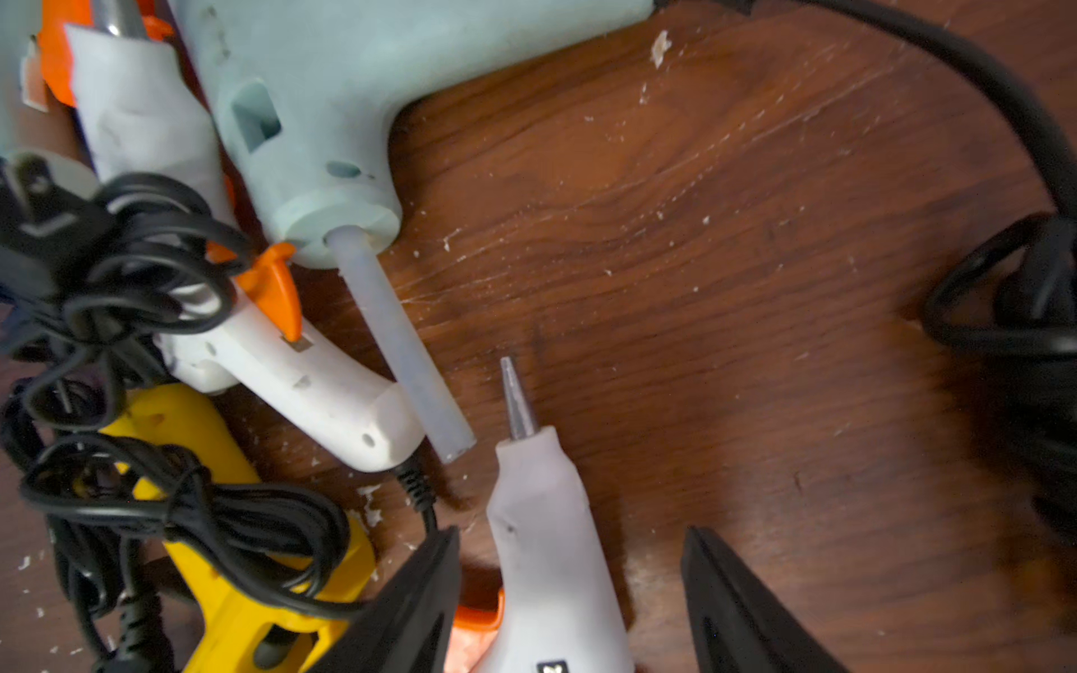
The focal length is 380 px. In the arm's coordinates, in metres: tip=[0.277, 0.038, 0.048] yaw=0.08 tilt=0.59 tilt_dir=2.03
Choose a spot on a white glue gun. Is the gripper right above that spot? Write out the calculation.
White glue gun: pixel (542, 500)
Spot straight below the gripper: (590, 523)
Gap right in the image: about -0.013 m
Gap up in the image: about 0.007 m
Image right, in the arm's axes = (cos(yaw), sin(yaw)) = (cos(0.08), sin(0.08)) = (0.997, 0.080)
Image up, in the arm's axes = (-sin(yaw), cos(yaw)) = (-0.080, 0.997)
Move = gap right * image right + gap up * image up = -0.013 * (0.997, 0.080) + 0.007 * (-0.080, 0.997) = (-0.014, 0.006) m
Goal = tip + move = (0.277, 0.038) + (-0.014, 0.006) = (0.263, 0.044) m
Distance to move = sqrt((-0.014)^2 + 0.006^2) = 0.015 m
Lined up (within 0.02 m)? 0.015 < 0.02, so yes
